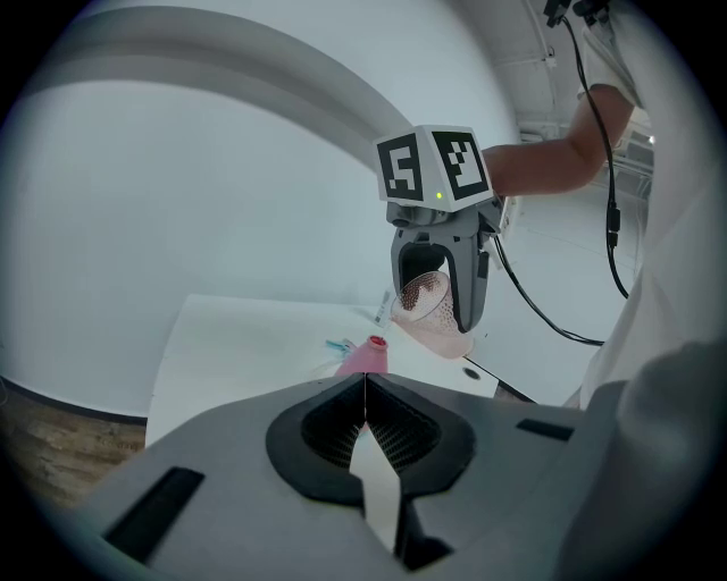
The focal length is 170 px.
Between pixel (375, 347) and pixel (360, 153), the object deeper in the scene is pixel (360, 153).
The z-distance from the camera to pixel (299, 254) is fifty-six centimetres.
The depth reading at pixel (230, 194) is thirty-seven centimetres.
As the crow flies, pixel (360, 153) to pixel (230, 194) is forty-seven centimetres.
